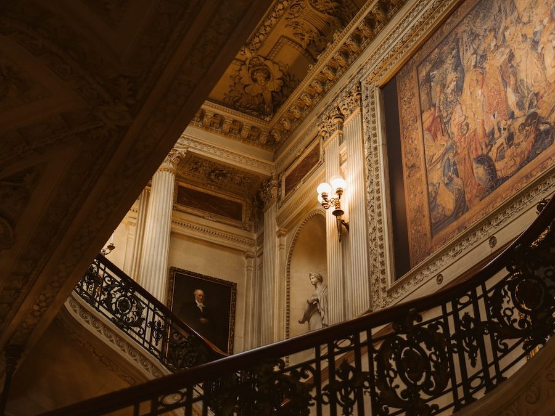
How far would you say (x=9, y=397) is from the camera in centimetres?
802

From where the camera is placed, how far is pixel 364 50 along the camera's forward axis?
10859 mm

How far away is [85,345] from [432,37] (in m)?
5.46

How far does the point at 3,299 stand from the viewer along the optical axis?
665 cm

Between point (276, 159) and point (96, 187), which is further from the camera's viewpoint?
point (276, 159)

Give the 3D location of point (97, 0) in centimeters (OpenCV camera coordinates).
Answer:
(-103, -119, 437)

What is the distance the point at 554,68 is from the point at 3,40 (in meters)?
5.05

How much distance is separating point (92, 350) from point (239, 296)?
458 centimetres

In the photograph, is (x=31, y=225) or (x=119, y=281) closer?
(x=31, y=225)

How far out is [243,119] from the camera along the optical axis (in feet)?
41.8

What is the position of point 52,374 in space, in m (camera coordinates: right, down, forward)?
(-2.39, 1.76, 8.07)

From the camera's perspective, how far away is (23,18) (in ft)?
14.5

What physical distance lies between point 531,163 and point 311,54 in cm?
562

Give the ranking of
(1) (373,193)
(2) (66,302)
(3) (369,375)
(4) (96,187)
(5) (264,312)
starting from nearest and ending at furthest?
1. (3) (369,375)
2. (4) (96,187)
3. (2) (66,302)
4. (1) (373,193)
5. (5) (264,312)

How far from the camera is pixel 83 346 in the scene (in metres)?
7.77

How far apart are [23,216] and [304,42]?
23.1ft

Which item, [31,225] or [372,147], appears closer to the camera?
[31,225]

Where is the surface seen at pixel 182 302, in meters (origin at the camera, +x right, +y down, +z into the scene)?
(-1.44, 1.45, 11.58)

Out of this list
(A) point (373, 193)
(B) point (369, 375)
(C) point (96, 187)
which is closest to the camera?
(B) point (369, 375)

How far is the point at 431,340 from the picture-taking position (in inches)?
156

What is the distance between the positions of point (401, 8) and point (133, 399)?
792cm

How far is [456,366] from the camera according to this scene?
6.70m

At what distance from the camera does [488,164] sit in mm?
7662
